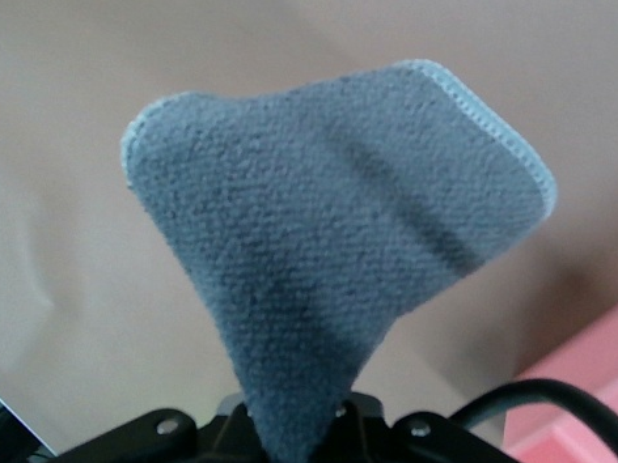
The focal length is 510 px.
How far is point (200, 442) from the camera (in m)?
0.11
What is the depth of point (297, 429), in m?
0.13
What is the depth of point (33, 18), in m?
0.53
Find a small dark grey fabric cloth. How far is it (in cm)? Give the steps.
Location: (322, 205)
Edges: (158, 102), (398, 314)
Span in pixels = sqrt((398 - 158)**2 + (314 - 102)**2) = 320 px
Physical span ~ 10.7 cm
Distance from the camera = focal length * physical span / span in pixels = 510 * 10.7 / 320 = 17.1 cm
